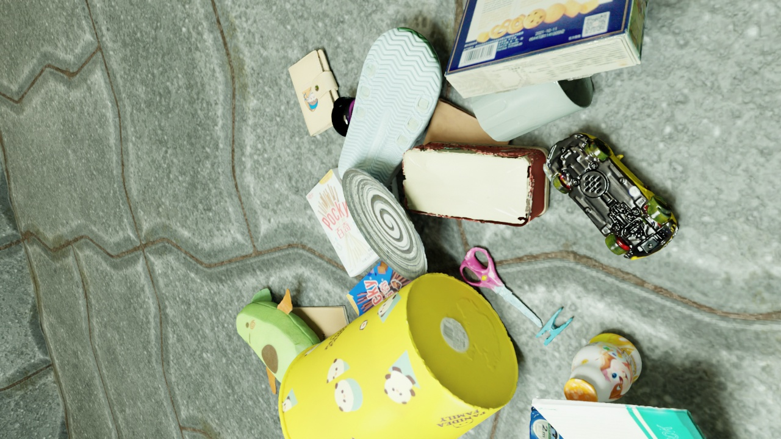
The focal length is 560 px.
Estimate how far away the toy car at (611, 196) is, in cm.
59.4
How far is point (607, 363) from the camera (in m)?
0.577
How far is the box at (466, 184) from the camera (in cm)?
66.9
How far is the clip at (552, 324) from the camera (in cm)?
68.7
